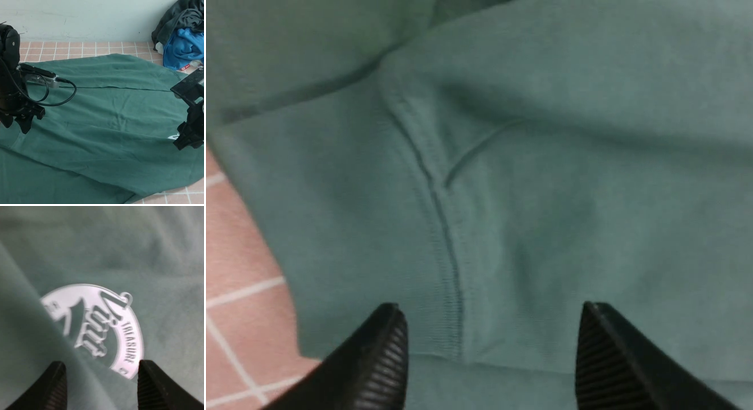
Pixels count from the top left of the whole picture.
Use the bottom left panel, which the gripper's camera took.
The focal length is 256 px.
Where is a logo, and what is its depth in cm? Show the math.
Location: (103, 327)
Endpoints: (52, 290), (143, 345)
Size in pixels = √((143 - 52)² + (345 - 290)²) = 106 px
True size ≈ 7.3 cm
Distance from the camera = focal length × true size / size in pixels = 256 × 7.3 / 106 = 17.6 cm
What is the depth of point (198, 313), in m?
0.187
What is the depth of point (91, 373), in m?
0.173
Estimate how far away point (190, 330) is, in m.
0.186
